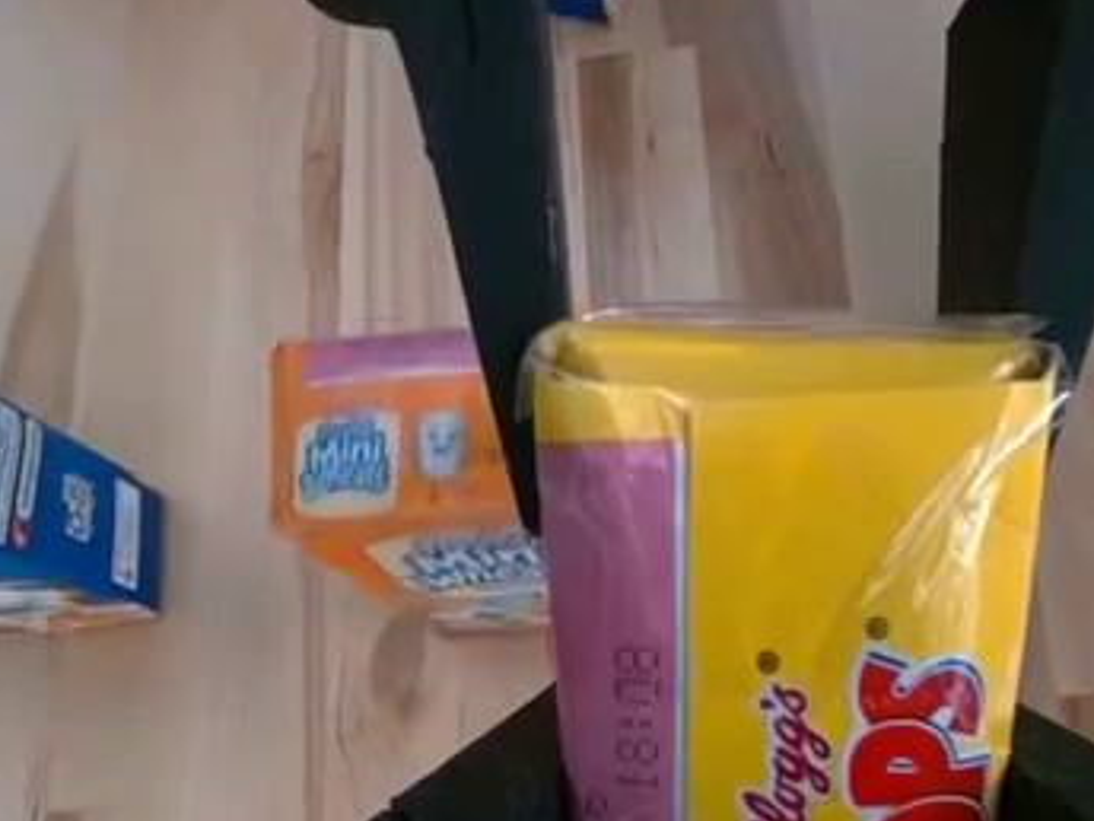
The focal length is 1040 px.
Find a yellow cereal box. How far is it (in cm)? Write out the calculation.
Location: (790, 472)
Edge pixels: (561, 715), (1009, 715)
Size in the image = 1009 − 561 = 448 px
True size ≈ 3.7 cm
Distance = focal length × true size ÷ size in the image = 1040 × 3.7 ÷ 448 = 8.6 cm
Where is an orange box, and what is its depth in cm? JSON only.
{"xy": [392, 504], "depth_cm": 20.4}
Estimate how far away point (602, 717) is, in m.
0.08
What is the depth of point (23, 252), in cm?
37.6
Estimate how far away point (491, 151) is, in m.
0.09
